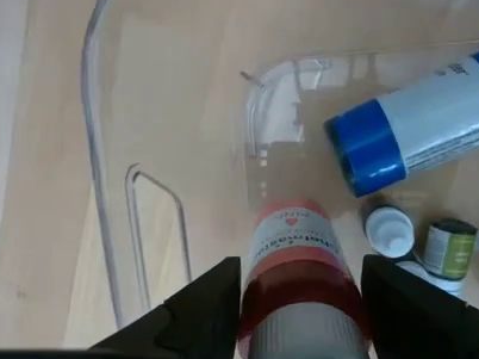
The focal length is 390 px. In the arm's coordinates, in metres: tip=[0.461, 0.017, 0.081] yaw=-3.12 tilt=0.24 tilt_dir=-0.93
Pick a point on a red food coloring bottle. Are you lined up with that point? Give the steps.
Red food coloring bottle: pixel (296, 302)
Going straight down, the gripper lands at: (305, 276)
Gap right in the picture ≈ -0.001 m
Gap up in the picture ≈ 0.001 m
Picture right, in the arm's axes = (cos(yaw), sin(yaw)) = (cos(-3.12), sin(-3.12)) = (-1.000, -0.022)
Picture up, in the arm's axes = (-sin(yaw), cos(yaw)) = (0.022, -1.000)
Move = gap right × picture right + gap up × picture up = -0.001 × (-1.000, -0.022) + 0.001 × (0.022, -1.000) = (0.001, -0.001) m
Goal = tip + move = (0.461, 0.017) + (0.001, -0.001) = (0.462, 0.016) m
Distance to move = √(0.001² + (-0.001)²) = 0.001 m
Lined up (within 0.02 m)? 0.001 < 0.02, so yes
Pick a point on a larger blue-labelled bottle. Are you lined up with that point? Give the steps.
Larger blue-labelled bottle: pixel (458, 103)
Going straight down, the gripper lands at: (305, 276)
Gap right in the picture ≈ 0.052 m
Gap up in the picture ≈ 0.052 m
Picture right, in the arm's axes = (cos(yaw), sin(yaw)) = (cos(-3.12), sin(-3.12)) = (-1.000, -0.022)
Picture up, in the arm's axes = (-sin(yaw), cos(yaw)) = (0.022, -1.000)
Move = gap right × picture right + gap up × picture up = 0.052 × (-1.000, -0.022) + 0.052 × (0.022, -1.000) = (-0.051, -0.053) m
Goal = tip + move = (0.461, 0.017) + (-0.051, -0.053) = (0.410, -0.036) m
Distance to move = √((-0.051)² + (-0.053)²) = 0.074 m
Lined up (within 0.02 m)? 0.074 ≥ 0.02, so no
